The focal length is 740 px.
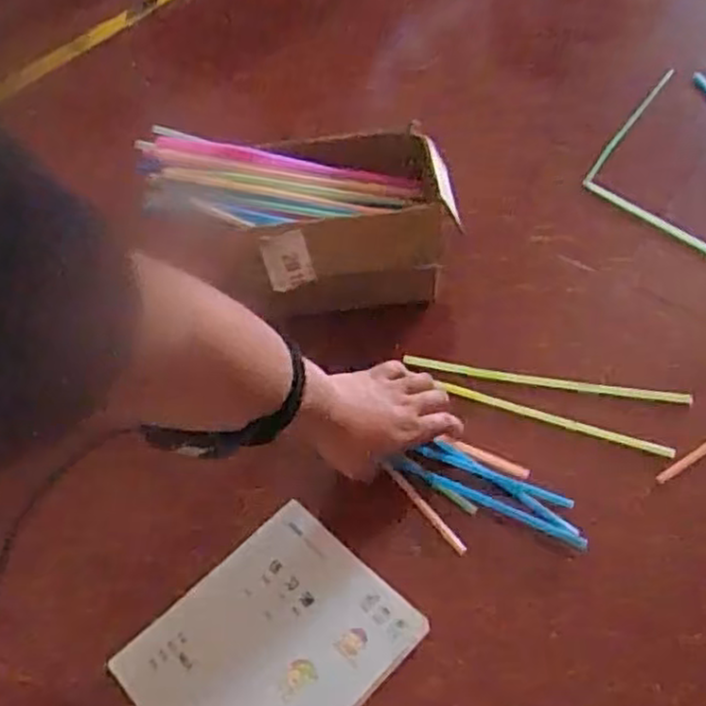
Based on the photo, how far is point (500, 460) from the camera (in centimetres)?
62.3

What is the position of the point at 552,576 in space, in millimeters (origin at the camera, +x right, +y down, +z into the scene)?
(154, 173, 568)

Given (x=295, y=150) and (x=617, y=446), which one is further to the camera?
(x=295, y=150)

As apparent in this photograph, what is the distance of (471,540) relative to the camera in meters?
0.59

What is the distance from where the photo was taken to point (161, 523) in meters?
0.60

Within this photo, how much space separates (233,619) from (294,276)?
28.5 centimetres

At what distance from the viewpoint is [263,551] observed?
0.59 metres

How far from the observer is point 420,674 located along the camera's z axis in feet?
1.76

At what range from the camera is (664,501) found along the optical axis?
604 millimetres

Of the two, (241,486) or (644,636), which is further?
(241,486)

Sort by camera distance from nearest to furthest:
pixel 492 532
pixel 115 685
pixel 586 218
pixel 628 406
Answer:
1. pixel 115 685
2. pixel 492 532
3. pixel 628 406
4. pixel 586 218

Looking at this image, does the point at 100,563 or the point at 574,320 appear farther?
the point at 574,320

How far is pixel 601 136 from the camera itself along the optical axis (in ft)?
2.92

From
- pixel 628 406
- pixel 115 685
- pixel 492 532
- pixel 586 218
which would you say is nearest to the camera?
pixel 115 685

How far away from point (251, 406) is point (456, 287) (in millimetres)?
386

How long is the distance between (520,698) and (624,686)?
0.241ft

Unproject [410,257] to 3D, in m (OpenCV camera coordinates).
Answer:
(0.052, -0.086, 0.664)

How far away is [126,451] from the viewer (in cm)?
60.7

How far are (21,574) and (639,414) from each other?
526 millimetres

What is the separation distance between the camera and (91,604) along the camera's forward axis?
56.3cm

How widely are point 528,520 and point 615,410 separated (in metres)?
0.14

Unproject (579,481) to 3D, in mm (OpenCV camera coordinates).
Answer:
(188, 107, 612)

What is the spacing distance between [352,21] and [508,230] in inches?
32.06
